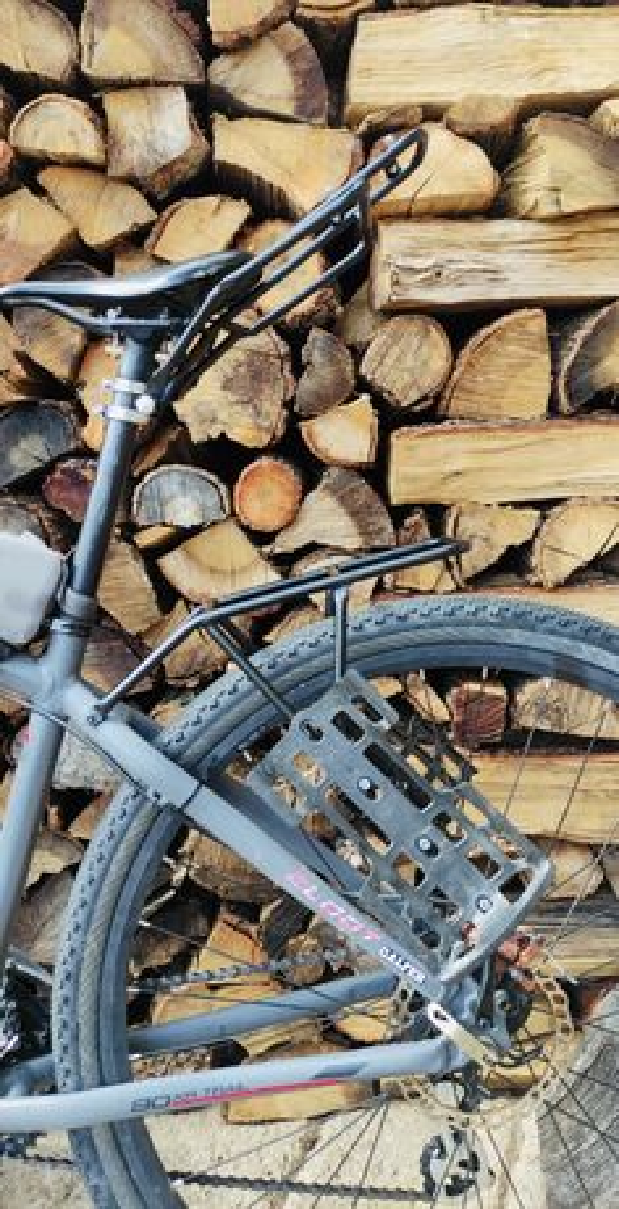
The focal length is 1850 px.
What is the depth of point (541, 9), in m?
1.73
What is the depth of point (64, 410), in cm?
178.2
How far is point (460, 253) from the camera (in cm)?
172.9
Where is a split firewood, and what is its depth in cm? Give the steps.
Position in the image: (284, 161)
Endpoints: (216, 150), (352, 171)
Apparent size = sqrt((352 - 216)^2 + (171 - 150)^2) = 138 px
True size ≈ 12.8 cm
Distance = focal length * true size / apparent size = 1850 * 12.8 / 138 = 171.6 cm
